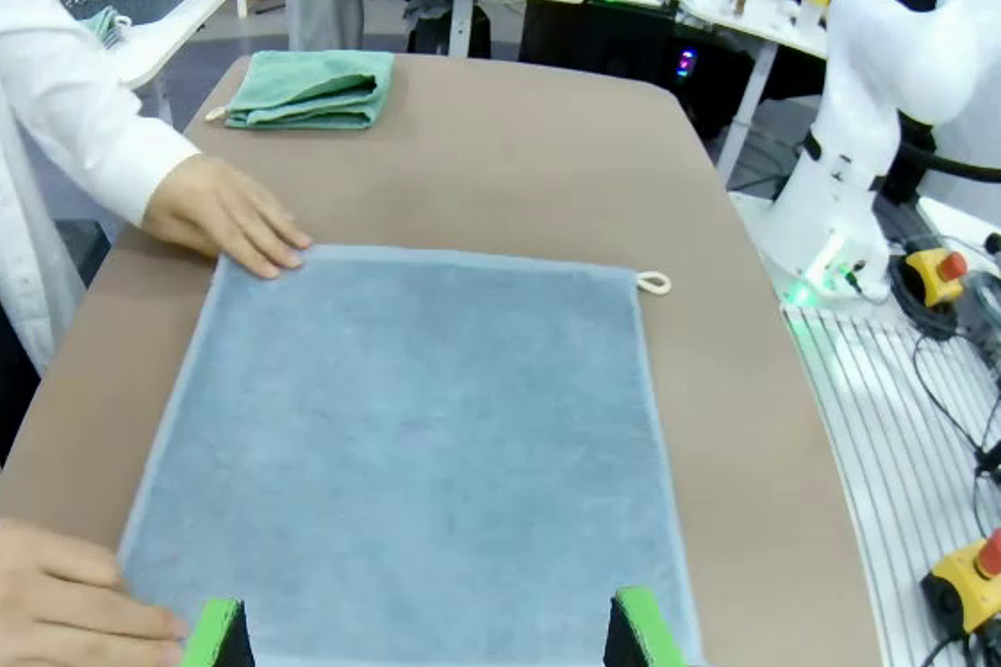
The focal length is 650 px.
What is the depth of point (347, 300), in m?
0.483
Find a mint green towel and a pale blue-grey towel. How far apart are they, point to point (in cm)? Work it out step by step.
Mint green towel: pixel (306, 86), depth ≈ 65.5 cm
Pale blue-grey towel: pixel (413, 457), depth ≈ 40.5 cm
Offset across the image ≈ 42.8 cm
Depth offset = 65.5 - 40.5 = 25.0 cm
Total distance = sqrt(offset across the image^2 + depth offset^2) = sqrt(42.8^2 + 25.0^2) = 49.6 cm
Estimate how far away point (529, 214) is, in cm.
56.2
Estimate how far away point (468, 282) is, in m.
0.503
